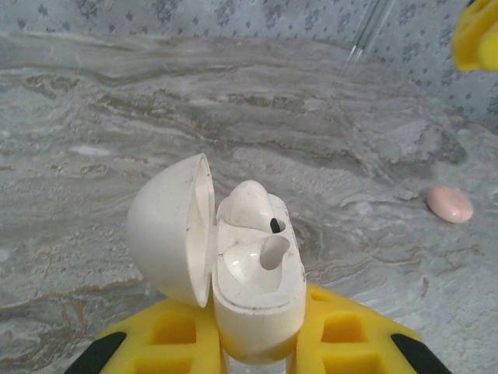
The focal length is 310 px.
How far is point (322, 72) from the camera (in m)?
0.564
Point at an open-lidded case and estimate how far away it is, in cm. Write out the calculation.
Position in the image: (241, 251)
Edges: (149, 180), (303, 320)
Span in the image = sqrt((303 - 149)**2 + (320 - 180)**2) = 208 px
True span ~ 4.5 cm
Depth = focal length * true span / span in the image = 310 * 4.5 / 208 = 6.7 cm
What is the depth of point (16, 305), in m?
0.176
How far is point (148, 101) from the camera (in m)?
0.355
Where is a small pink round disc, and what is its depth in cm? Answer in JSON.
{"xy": [447, 202], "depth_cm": 33.7}
